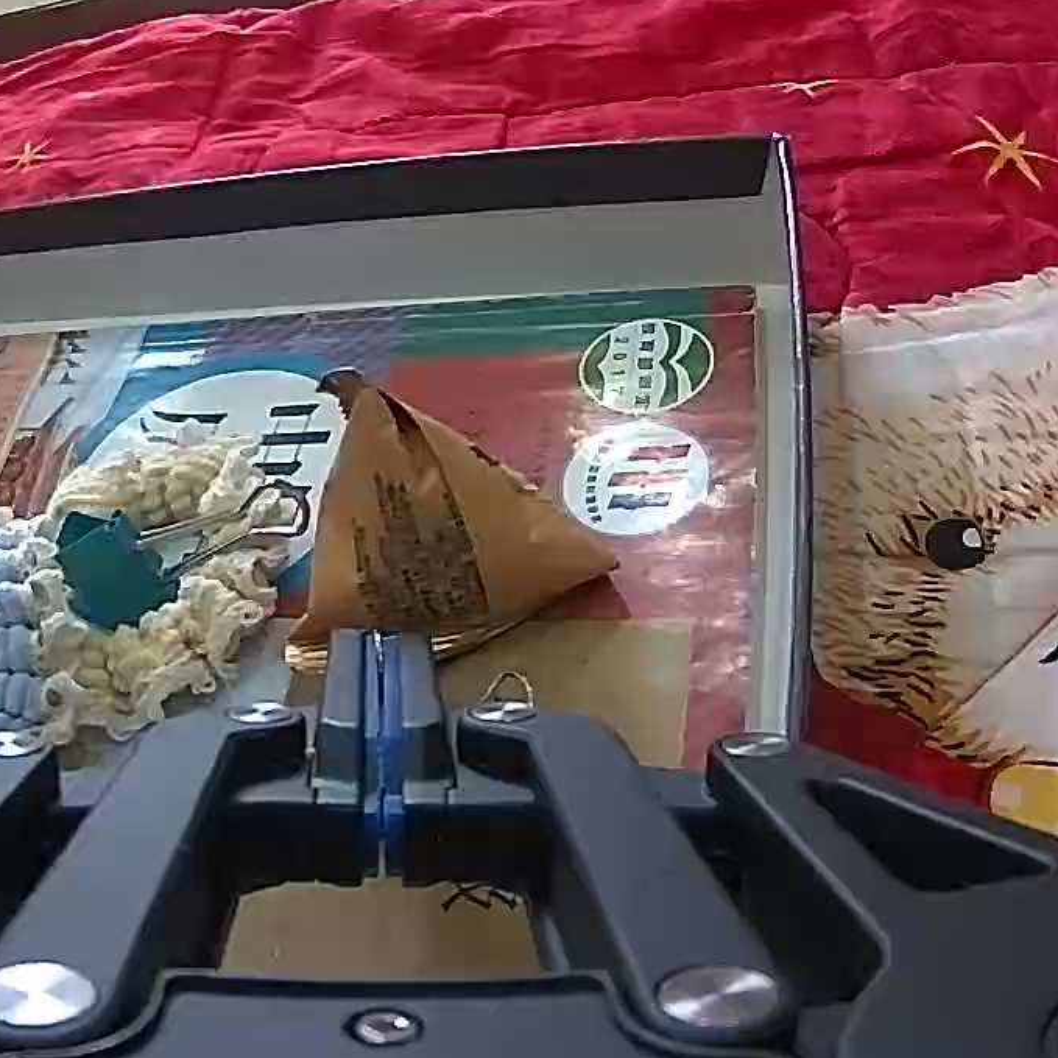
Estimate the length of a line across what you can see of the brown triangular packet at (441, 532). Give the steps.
True size: about 5.3 cm
Opposite edges: (319, 518), (616, 554)
Size in the image = sqrt((616 - 319)^2 + (554 - 518)^2) = 299 px
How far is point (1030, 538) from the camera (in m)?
0.189
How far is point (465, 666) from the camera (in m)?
0.202
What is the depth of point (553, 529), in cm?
19.7
